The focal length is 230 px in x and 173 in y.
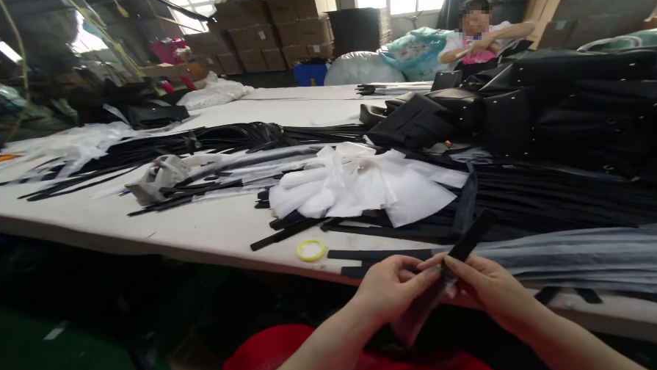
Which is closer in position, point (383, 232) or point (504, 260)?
point (504, 260)

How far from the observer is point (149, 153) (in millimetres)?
1085

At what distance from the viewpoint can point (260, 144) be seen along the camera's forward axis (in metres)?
0.97

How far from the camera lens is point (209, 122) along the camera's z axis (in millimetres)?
1349

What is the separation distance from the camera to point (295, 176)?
670 mm

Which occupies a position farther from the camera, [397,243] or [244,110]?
[244,110]

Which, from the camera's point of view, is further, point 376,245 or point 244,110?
point 244,110

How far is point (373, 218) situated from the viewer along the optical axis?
575 millimetres

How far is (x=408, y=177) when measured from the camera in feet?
1.88

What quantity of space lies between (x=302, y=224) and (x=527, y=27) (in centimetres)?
185.4

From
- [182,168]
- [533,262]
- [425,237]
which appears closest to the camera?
[533,262]

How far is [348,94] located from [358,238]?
131.8 cm

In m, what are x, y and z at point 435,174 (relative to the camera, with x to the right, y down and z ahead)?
(0.278, -0.035, 0.572)

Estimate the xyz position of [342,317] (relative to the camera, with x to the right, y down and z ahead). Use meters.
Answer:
(0.019, 0.207, 0.301)

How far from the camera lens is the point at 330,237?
0.56m

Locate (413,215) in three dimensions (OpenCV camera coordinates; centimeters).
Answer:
(19.1, 8.9, 51.2)

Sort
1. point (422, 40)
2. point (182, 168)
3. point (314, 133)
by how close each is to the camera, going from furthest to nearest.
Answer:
point (422, 40), point (314, 133), point (182, 168)

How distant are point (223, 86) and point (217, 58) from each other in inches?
210.89

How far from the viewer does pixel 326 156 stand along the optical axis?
0.66m

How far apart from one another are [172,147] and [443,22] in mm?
6732

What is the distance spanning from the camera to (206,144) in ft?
3.40

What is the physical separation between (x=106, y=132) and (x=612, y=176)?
2.11 m

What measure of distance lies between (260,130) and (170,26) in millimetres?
8481
